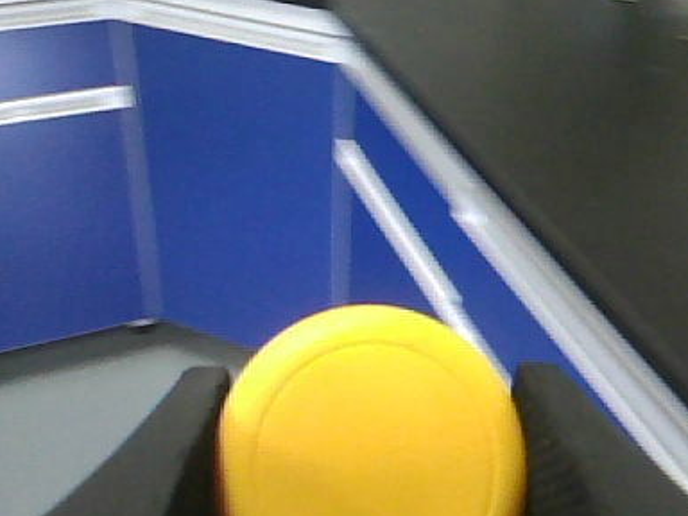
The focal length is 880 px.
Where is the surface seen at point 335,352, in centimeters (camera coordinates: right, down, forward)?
(-0.1, 1.1, 10.5)

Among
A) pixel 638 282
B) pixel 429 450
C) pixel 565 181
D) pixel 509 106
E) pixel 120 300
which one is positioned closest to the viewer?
pixel 429 450

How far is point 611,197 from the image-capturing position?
0.70 meters

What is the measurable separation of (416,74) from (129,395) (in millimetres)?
917

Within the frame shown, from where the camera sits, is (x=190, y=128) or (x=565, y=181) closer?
(x=565, y=181)

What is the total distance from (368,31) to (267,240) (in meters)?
0.51

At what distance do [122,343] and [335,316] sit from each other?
164.7 centimetres

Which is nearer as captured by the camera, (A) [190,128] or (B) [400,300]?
(B) [400,300]

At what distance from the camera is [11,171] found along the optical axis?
137.3cm

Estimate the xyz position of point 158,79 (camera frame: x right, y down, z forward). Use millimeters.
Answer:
(-280, -269, 1336)

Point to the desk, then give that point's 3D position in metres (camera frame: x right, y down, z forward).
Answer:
(658, 169), at (0.262, -0.074, 0.732)

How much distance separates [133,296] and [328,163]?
49.6cm

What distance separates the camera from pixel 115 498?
0.280 ft

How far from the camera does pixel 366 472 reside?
0.313 ft

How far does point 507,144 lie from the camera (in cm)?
77.5

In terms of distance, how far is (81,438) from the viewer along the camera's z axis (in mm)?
1506

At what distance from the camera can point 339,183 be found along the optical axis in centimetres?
132.1

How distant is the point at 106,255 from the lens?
60.11 inches
